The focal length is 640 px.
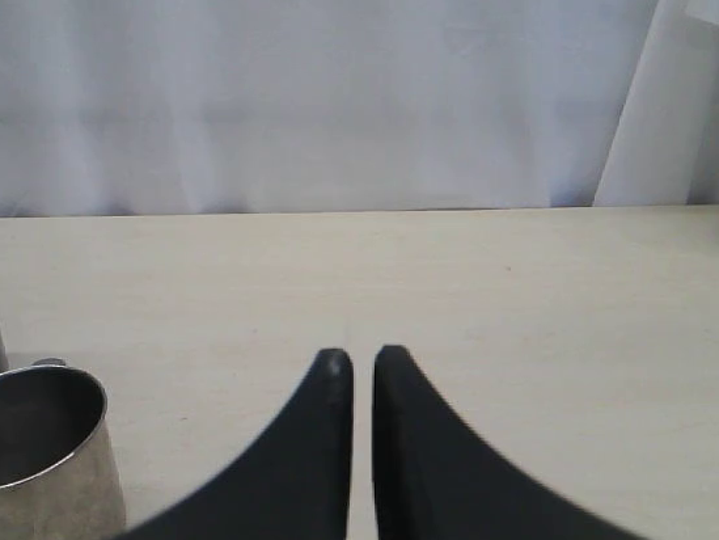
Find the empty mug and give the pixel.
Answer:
(17, 469)

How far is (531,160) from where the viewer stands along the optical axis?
27.85 inches

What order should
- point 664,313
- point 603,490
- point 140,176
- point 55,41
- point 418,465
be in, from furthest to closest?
point 140,176 > point 55,41 > point 664,313 > point 603,490 > point 418,465

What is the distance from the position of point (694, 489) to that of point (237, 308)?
0.349 m

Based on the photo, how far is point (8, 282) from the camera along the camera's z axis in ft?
1.906

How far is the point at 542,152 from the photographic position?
2.308ft

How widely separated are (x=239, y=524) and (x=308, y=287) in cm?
51.7

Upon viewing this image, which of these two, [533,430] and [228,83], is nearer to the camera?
[533,430]

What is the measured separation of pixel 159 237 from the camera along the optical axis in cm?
66.5

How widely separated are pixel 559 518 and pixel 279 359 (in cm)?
42.7

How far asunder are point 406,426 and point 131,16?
634 millimetres

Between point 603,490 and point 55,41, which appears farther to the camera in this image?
point 55,41

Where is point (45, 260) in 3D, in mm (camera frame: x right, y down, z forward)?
(-304, -10, 620)

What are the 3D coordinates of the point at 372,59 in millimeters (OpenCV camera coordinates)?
(13, -212, 645)

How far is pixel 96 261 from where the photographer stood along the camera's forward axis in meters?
0.618

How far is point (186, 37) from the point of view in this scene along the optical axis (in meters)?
0.628

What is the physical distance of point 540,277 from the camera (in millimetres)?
596

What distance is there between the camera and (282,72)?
2.127 ft
